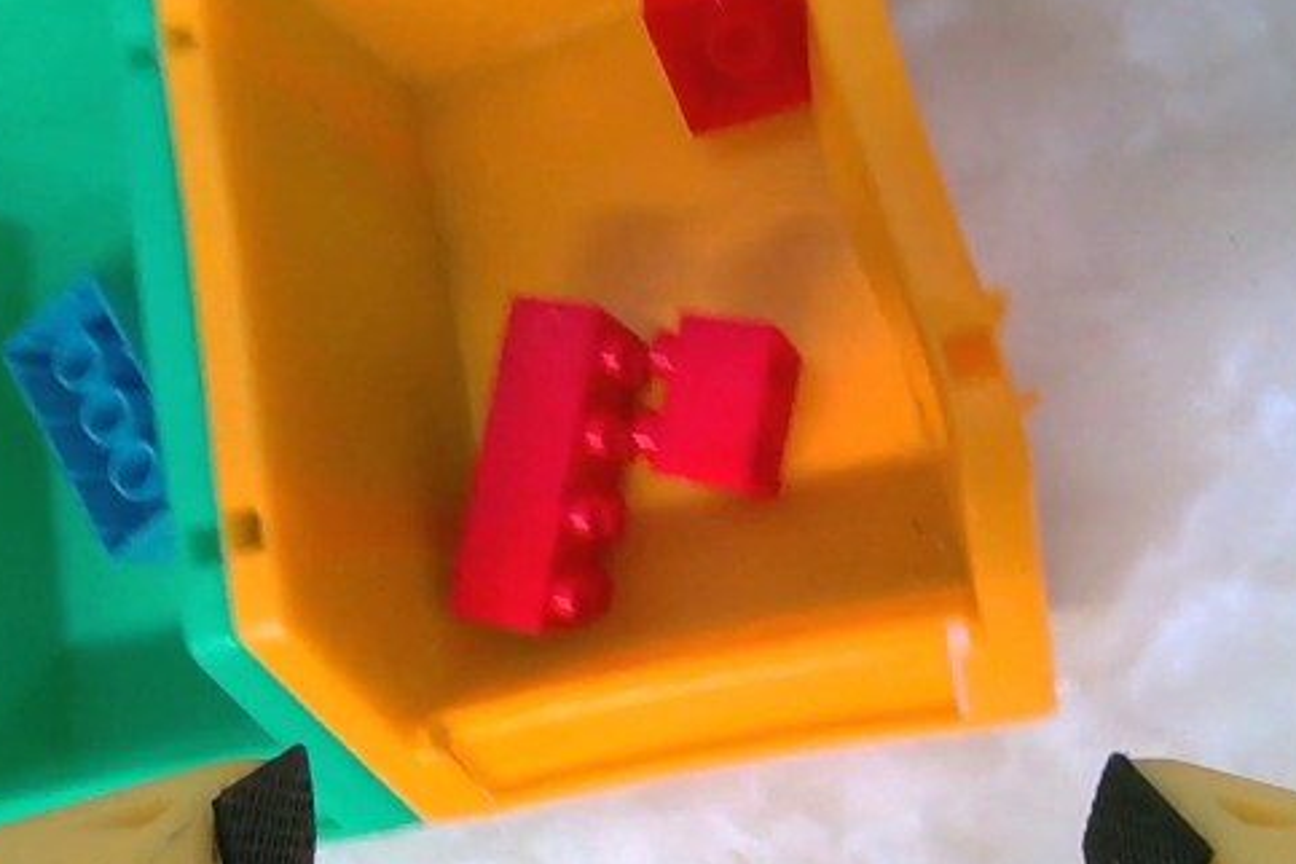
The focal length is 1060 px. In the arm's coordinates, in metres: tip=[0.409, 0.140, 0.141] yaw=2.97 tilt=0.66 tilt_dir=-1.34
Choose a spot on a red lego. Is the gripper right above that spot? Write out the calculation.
Red lego: at (723, 6)
Where the gripper would land: (847, 700)
Error right in the picture ≈ -0.021 m
Error up in the picture ≈ 0.131 m
Picture right, in the arm's axes = (cos(yaw), sin(yaw)) = (cos(2.97), sin(2.97)) = (-0.985, 0.171)
Picture up, in the arm's axes = (-sin(yaw), cos(yaw)) = (-0.171, -0.985)
Move = error right · picture right + error up · picture up = -0.021 · (-0.985, 0.171) + 0.131 · (-0.171, -0.985) = (-0.002, -0.133) m
Target = tip + move = (0.409, 0.140) + (-0.002, -0.133) = (0.407, 0.007) m
Distance to move = √((-0.002)² + (-0.133)²) = 0.133 m
Lined up (within 0.02 m)? 0.133 ≥ 0.02, so no
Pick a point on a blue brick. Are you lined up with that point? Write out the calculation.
Blue brick: at (73, 360)
Where the gripper would land: (847, 700)
Error right in the picture ≈ -0.185 m
Error up in the picture ≈ 0.072 m
Picture right, in the arm's axes = (cos(yaw), sin(yaw)) = (cos(2.97), sin(2.97)) = (-0.985, 0.171)
Picture up, in the arm's axes = (-sin(yaw), cos(yaw)) = (-0.171, -0.985)
Move = error right · picture right + error up · picture up = -0.185 · (-0.985, 0.171) + 0.072 · (-0.171, -0.985) = (0.170, -0.103) m
Target = tip + move = (0.409, 0.140) + (0.170, -0.103) = (0.579, 0.037) m
Distance to move = √(0.170² + (-0.103)²) = 0.199 m
Lined up (within 0.02 m)? 0.199 ≥ 0.02, so no
